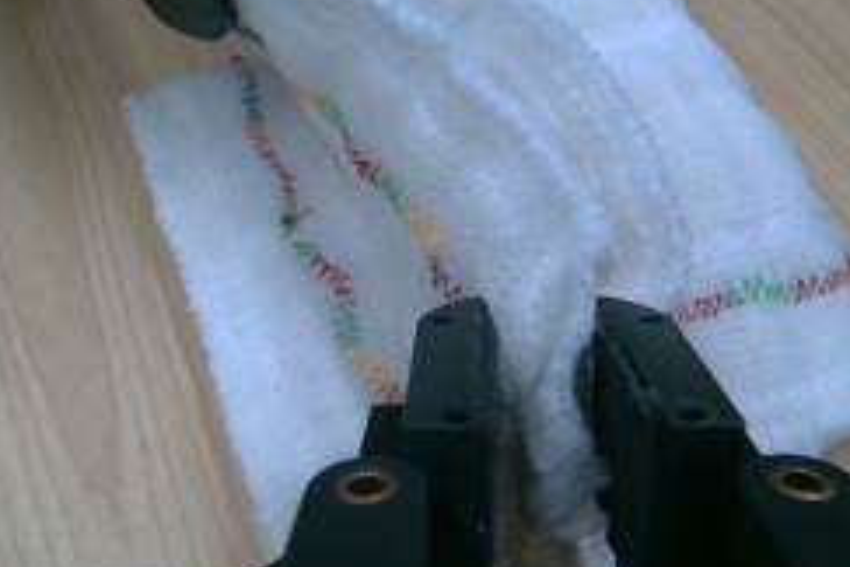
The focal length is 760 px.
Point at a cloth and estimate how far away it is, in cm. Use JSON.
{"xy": [477, 127], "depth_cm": 10.6}
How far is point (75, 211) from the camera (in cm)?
16.8
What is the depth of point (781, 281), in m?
0.14
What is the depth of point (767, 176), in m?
0.15
